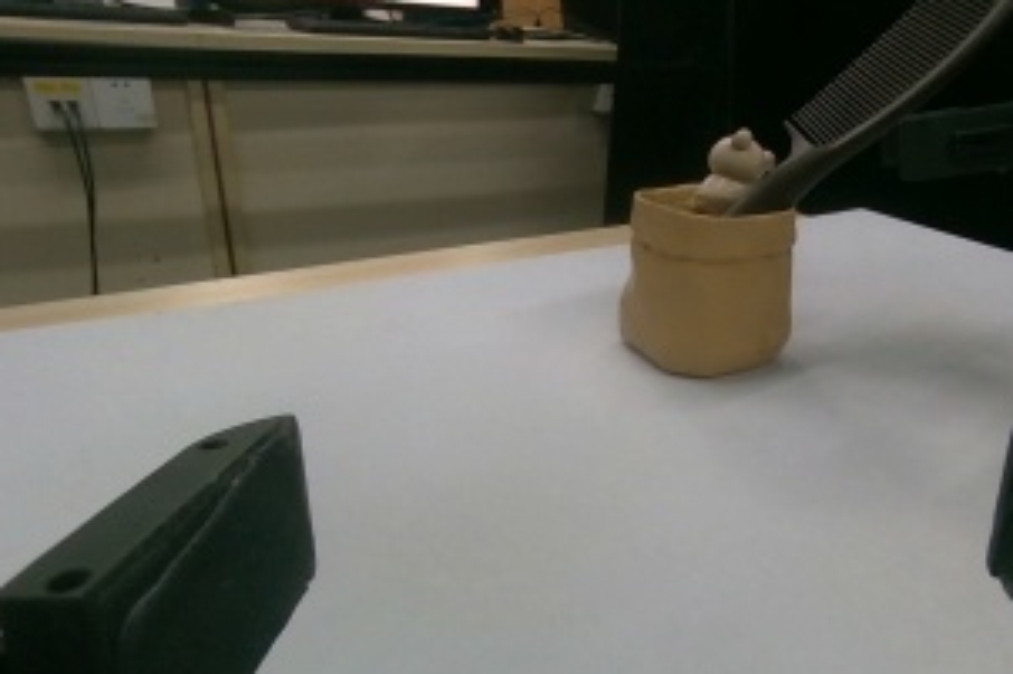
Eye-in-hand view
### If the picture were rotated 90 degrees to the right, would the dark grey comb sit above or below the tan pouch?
below

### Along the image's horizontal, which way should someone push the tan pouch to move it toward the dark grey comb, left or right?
right

